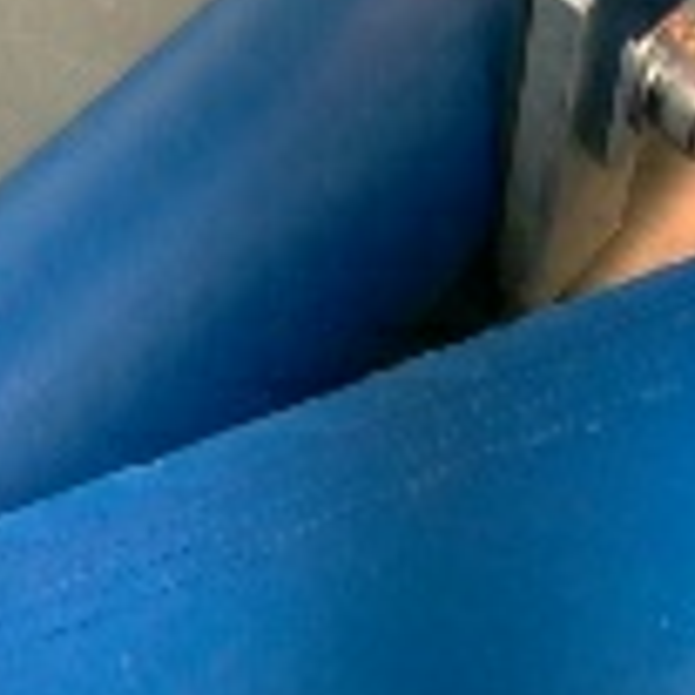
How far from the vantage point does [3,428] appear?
0.365 feet

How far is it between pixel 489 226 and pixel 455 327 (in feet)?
0.038

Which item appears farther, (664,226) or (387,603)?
(664,226)

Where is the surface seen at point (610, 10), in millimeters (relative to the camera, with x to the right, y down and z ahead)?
(30, -29, 118)

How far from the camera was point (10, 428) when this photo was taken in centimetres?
11.1

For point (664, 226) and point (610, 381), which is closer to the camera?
point (610, 381)

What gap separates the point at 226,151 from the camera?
0.124m

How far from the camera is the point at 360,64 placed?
131 millimetres

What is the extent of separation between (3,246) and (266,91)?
3.4 centimetres

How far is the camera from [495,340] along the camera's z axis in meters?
0.086

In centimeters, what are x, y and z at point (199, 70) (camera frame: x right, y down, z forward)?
(-1.8, -2.5, 12.9)

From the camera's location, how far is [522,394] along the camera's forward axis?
0.084m

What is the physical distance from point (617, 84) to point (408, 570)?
6.5 centimetres

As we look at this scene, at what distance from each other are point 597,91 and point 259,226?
42mm

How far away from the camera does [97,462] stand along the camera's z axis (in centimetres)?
11.5

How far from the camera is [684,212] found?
15.5 cm

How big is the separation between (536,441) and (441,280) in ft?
0.208

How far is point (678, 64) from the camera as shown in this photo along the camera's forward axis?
11.9 centimetres

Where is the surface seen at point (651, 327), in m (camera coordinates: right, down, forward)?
(0.025, -0.001, 0.086)

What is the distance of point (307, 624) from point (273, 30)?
0.231ft
